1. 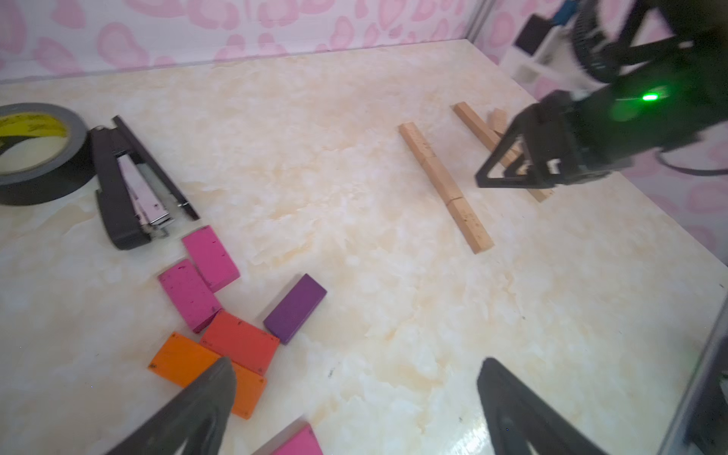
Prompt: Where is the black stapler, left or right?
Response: left

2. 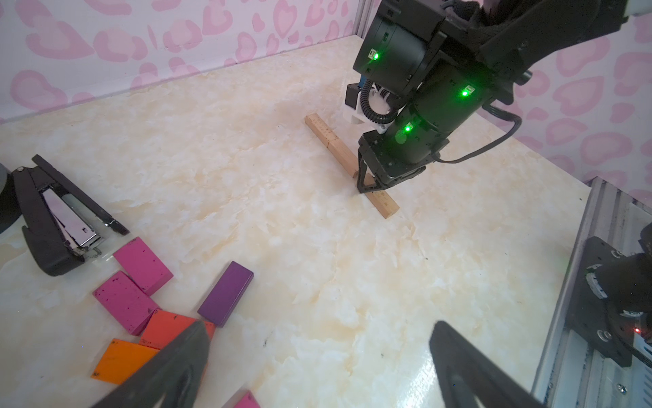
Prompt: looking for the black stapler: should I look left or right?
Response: left

